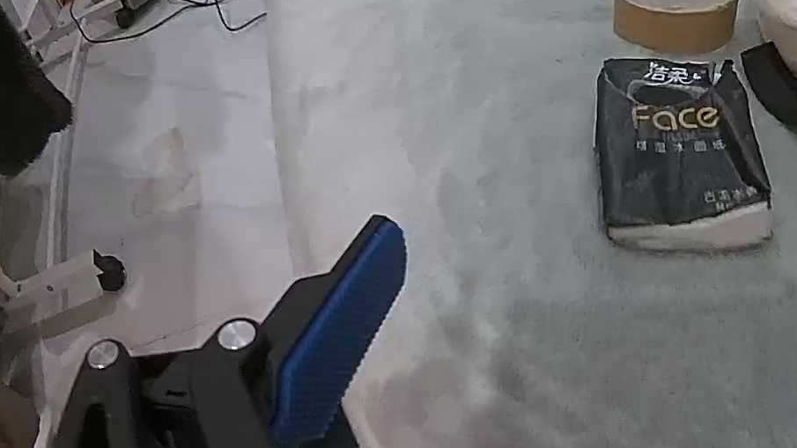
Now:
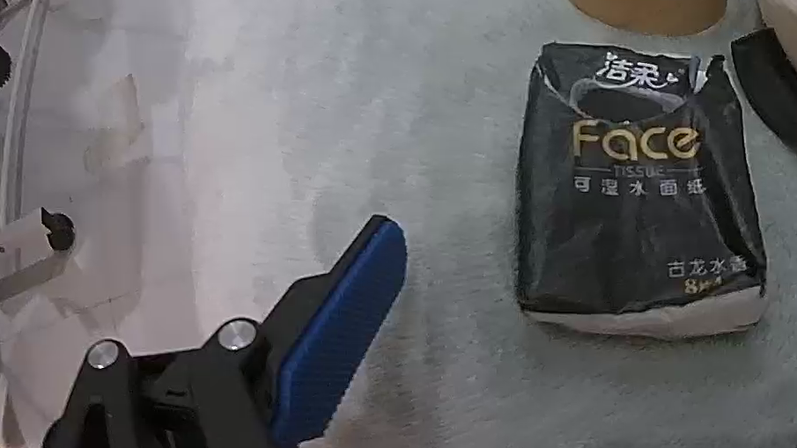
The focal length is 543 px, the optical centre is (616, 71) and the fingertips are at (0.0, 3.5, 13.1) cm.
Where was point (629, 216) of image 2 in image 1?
[674, 164]
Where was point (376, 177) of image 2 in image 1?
[487, 157]
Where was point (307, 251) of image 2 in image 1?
[438, 215]
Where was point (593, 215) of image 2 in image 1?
[650, 164]
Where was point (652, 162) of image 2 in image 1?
[687, 130]
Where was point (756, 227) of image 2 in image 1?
[761, 167]
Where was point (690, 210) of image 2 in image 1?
[716, 159]
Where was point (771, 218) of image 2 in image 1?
[776, 172]
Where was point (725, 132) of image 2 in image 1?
[735, 107]
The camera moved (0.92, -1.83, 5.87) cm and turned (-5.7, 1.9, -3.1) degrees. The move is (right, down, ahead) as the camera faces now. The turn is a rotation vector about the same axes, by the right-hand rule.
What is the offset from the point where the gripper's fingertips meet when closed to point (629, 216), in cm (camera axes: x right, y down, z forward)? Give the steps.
In image 1: (674, 164)
Lens distortion: small
Corrected for the turn = (674, 164) rotated by (5.7, -1.9, 3.1) degrees = (652, 111)
Parallax in y = 111 - 216 = -105 px
Pixels from centre = 111 - 71 = 40 px
Depth = (focal length × move down - pixels from centre × move ahead) / parallax = (543 × (-1.83) - 40 × 5.87) / (-105) = (-993.69 - 234.8) / (-105) = -1228.49 / (-105) = 11.7 cm
Right of the camera = (x - centre x) × depth / focal length = (629 - 616) × 11.7 / 543 = 0.3 cm
Down from the camera = (y - centre y) × depth / focal length = (216 - 71) × 11.7 / 543 = 3.1 cm
Offset = (right, down, depth) - fingertips = (0.3, 3.1, 11.7) - (0.0, 3.5, 13.1) = (0.3, -0.4, -1.4) cm
Is that point where the fingertips would close? yes
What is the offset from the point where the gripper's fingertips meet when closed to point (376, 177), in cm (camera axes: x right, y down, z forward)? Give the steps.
In image 1: (487, 157)
Lens distortion: too large to triangulate
Depth by eye ≈ 13.1 cm
Right of the camera ≈ -6.3 cm
Down from the camera ≈ 2.8 cm
Offset = (right, down, depth) - fingertips = (-6.3, 2.8, 13.1) - (0.0, 3.5, 13.1) = (-6.3, -0.7, 0.0) cm
Is that point where the fingertips would close? no
